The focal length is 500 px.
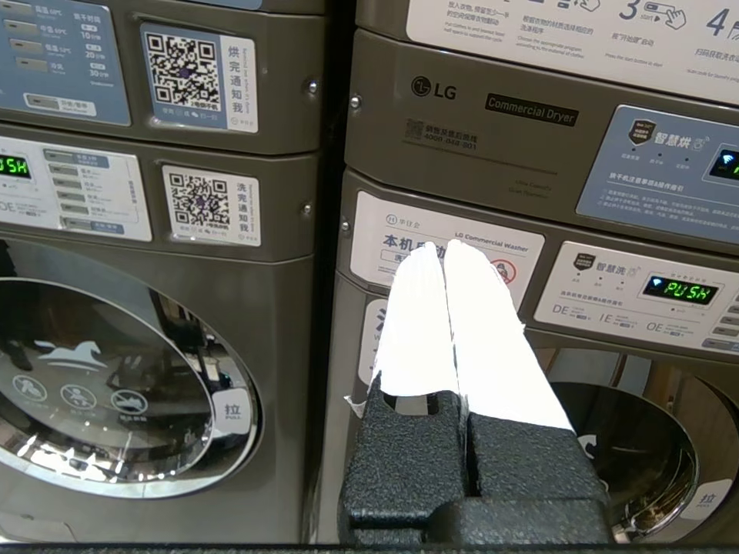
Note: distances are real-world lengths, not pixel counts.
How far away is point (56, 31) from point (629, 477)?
88.0 centimetres

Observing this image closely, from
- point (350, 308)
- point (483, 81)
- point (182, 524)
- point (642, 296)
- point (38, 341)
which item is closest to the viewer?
point (483, 81)

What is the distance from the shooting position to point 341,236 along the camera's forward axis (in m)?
0.564

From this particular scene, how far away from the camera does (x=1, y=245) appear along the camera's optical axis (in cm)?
61.8

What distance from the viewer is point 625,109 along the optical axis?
0.397 metres

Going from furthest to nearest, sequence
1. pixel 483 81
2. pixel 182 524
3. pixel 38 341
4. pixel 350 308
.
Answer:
pixel 182 524 > pixel 38 341 > pixel 350 308 > pixel 483 81

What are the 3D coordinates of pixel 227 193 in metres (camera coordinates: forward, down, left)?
(0.545, -0.089, 0.149)

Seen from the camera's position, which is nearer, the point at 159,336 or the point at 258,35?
the point at 258,35

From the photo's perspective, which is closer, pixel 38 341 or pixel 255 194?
pixel 255 194

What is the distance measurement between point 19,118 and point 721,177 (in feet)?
2.139

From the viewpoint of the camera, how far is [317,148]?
53.4cm

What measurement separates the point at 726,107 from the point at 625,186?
0.313 ft

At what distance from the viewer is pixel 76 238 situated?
587mm

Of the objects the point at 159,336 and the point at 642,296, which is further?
the point at 159,336

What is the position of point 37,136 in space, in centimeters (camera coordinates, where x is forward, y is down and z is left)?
(51.7, -13.9, 32.8)

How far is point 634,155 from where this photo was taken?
16.47 inches

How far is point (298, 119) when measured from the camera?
19.72 inches

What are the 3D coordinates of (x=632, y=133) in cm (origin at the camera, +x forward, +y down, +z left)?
(40.7, -12.1, -22.1)

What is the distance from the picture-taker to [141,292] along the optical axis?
644 mm

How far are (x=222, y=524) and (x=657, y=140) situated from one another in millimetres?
986

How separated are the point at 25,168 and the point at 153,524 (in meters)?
0.757

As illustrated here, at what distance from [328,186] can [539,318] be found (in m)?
0.277

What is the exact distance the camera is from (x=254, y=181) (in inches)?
20.98
